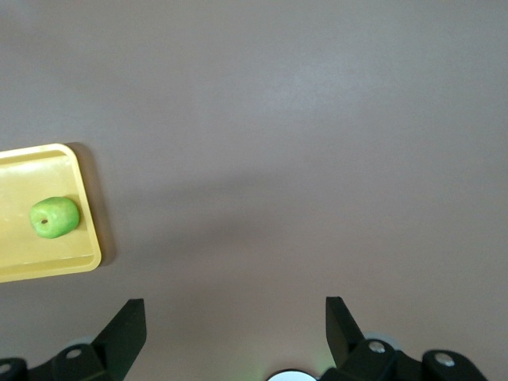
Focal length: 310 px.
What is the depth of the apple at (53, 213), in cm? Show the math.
True span ≈ 7.3 cm
Edge pixels: (47, 198), (62, 235)
Apparent span = √((62 − 47)² + (235 − 198)²) = 40 px
Depth = focal length × true span / apparent span = 310 × 7.3 / 40 = 56.6 cm
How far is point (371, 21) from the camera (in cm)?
53.8
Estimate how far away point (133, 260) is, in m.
0.650
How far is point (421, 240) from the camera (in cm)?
61.7
